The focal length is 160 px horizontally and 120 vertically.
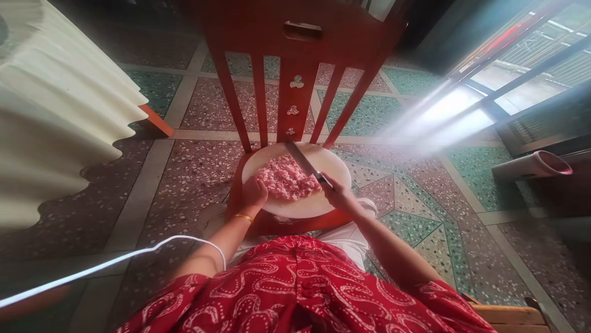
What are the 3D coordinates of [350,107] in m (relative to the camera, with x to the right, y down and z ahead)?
(0.175, -0.244, 0.499)

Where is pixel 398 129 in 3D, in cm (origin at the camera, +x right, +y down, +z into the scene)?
(105.4, -49.9, 157.4)

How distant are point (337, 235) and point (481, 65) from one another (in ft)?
13.06

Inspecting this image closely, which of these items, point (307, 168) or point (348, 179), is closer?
point (307, 168)

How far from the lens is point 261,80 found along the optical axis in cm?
42.7

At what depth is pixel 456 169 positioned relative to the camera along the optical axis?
1.38 m

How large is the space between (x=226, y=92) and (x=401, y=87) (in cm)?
241.2

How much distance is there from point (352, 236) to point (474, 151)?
215.0 cm

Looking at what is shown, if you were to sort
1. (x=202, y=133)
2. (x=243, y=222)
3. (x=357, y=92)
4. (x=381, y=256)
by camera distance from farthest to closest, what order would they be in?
(x=202, y=133), (x=357, y=92), (x=243, y=222), (x=381, y=256)

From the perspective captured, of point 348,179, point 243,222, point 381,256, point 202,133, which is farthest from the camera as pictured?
point 202,133

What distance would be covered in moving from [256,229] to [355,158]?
0.94 metres

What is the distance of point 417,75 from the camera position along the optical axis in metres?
2.20

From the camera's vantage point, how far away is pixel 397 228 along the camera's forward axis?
0.95 metres

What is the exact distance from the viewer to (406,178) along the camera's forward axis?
1.20 meters

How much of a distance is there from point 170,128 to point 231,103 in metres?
0.91

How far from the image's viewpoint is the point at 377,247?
289 millimetres

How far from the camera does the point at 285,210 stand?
0.48 m

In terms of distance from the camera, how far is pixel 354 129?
1.41 metres

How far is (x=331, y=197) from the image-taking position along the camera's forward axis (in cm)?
35.2

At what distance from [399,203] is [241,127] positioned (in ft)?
3.83

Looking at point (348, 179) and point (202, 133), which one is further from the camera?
point (202, 133)

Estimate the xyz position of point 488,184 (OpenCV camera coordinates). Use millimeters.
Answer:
(1829, 224, 1379)

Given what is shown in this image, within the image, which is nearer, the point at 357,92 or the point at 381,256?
the point at 381,256
